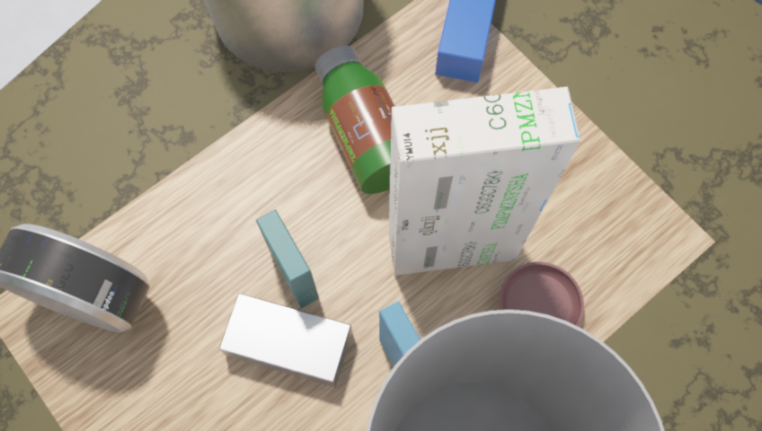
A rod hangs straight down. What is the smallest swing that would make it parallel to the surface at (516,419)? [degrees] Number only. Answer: 90
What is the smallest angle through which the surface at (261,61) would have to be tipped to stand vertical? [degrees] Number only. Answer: 3
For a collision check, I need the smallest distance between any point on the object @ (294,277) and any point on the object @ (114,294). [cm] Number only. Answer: 7.2
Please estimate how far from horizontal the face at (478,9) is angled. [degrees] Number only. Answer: 0
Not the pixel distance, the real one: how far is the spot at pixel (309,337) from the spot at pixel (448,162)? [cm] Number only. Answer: 17.4
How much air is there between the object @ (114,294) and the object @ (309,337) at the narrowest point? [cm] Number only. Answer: 5.1
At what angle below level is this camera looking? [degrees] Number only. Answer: 70
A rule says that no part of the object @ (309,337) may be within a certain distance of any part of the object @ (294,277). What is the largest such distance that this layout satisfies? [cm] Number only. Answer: 0.5
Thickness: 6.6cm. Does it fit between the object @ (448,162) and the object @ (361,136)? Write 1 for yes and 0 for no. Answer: 0
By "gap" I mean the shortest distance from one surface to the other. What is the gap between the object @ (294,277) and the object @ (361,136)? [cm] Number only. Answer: 5.6
